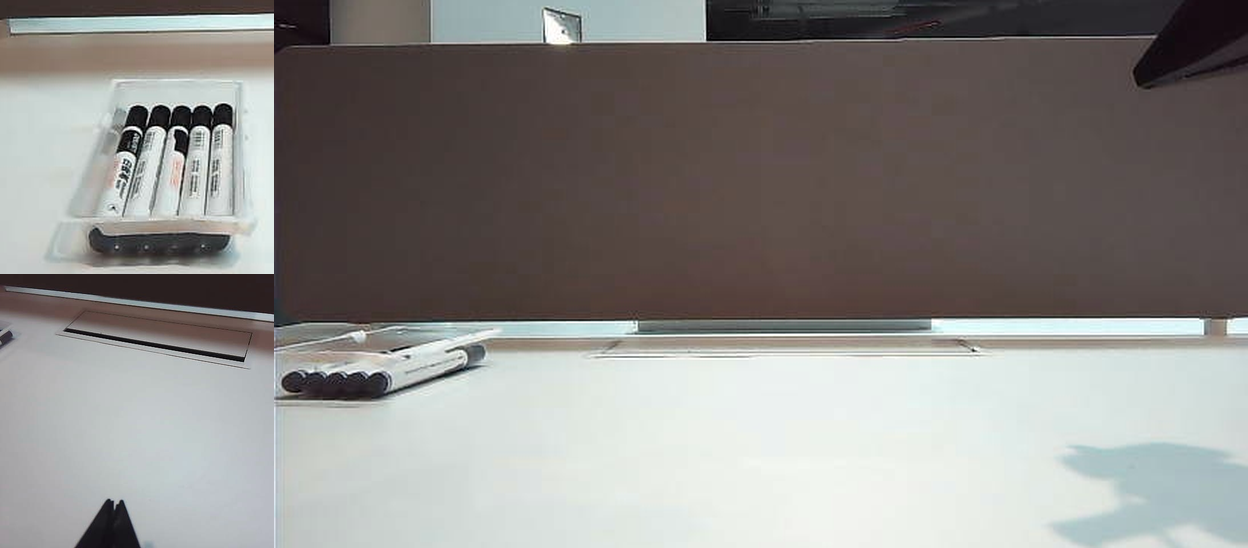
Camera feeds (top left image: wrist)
Input: Compute the depth of the packaging box at pixel (177, 87) in camera coordinates. Reply in plain English.
Output: Depth: 49.0 cm.
Input: Which is closer to where the photo was taken from, point (35, 187) or point (249, 30)? Reply in plain English.
Output: That's point (35, 187).
Input: How far off is point (18, 208) from whoever took this picture? Reply in plain English.
Output: Somewhere near 40.1 cm.
Input: Could you work out the distance between the packaging box at pixel (177, 87) and point (114, 255)? Reply in plain English.
Output: Roughly 17.6 cm in a straight line.
